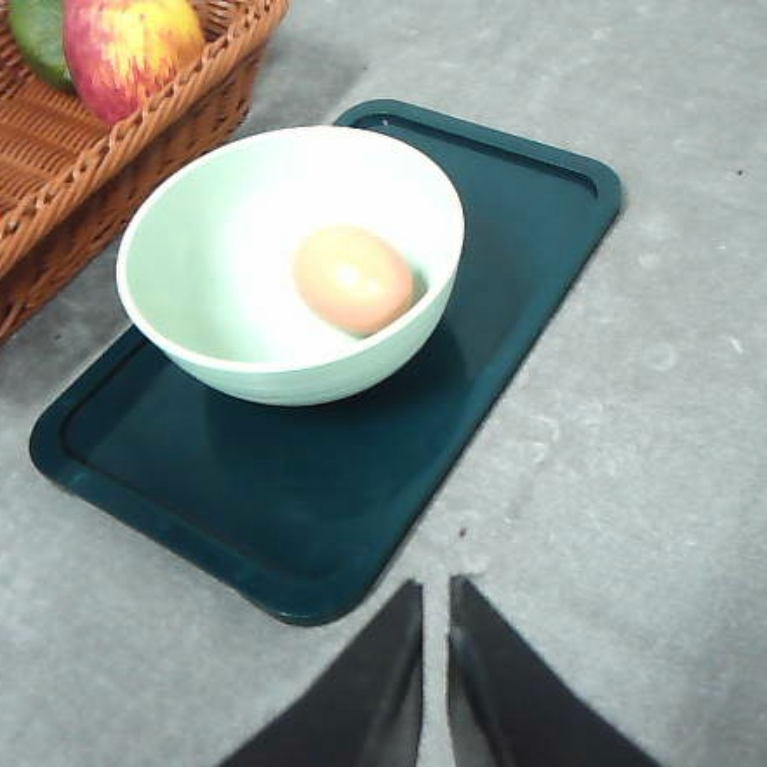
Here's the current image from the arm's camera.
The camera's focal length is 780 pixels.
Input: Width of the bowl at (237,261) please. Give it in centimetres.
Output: Something like 13.0 centimetres.
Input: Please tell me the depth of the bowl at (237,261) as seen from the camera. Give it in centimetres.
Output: Approximately 35.0 centimetres.
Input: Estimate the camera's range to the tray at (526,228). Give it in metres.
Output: The depth is 0.380 metres.
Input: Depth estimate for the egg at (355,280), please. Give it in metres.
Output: Roughly 0.314 metres.
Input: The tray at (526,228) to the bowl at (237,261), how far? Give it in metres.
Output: Best guess: 0.137 metres.
